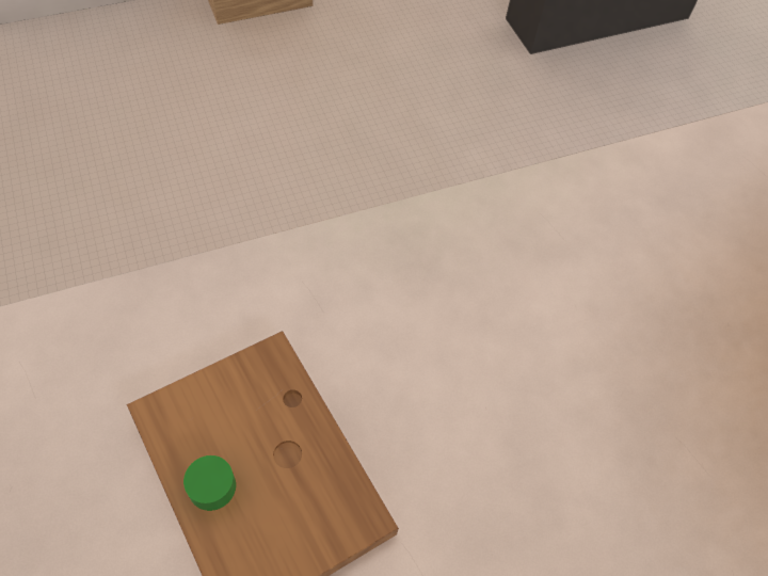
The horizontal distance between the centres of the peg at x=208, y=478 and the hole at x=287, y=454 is 4.1 cm.
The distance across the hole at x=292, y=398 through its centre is 1.1 cm.
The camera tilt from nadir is 32°.
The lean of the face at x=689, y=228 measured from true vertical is 90°.
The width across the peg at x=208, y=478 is 2.4 cm.
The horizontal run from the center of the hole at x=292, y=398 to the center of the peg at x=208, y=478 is 6.2 cm.
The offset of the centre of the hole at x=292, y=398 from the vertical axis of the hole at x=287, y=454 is 3.2 cm.
